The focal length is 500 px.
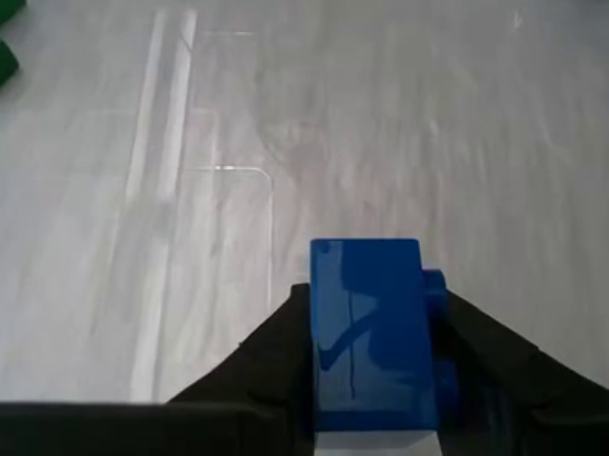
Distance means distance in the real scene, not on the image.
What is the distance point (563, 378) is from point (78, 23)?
9.53 inches

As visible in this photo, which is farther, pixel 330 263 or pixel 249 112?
pixel 249 112

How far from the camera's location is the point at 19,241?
179 millimetres

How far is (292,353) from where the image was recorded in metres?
0.074

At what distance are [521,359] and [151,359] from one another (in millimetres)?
124

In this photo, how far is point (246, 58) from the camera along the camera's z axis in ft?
0.716

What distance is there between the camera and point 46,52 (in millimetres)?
219

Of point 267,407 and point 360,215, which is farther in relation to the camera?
point 360,215

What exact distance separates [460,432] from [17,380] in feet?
0.466

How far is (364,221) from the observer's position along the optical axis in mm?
183

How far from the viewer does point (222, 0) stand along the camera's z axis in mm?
235

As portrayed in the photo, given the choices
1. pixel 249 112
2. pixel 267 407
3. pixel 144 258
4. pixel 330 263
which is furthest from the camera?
pixel 249 112

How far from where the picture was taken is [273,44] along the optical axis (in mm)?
222

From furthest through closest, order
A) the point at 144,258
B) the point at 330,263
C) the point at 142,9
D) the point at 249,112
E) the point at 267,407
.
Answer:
the point at 142,9, the point at 249,112, the point at 144,258, the point at 330,263, the point at 267,407

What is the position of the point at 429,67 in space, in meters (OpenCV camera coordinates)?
(0.055, -0.071, 0.217)

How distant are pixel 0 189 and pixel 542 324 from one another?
0.204m

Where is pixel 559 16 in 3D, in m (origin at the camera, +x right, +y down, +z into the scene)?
(0.122, -0.102, 0.232)

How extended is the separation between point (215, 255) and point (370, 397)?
4.27 inches

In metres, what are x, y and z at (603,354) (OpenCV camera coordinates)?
(0.100, 0.042, 0.162)

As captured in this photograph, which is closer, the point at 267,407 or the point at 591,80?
the point at 267,407

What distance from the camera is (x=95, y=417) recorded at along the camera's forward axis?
0.119ft

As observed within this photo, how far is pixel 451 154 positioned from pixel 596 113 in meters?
0.069

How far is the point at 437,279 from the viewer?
0.299ft
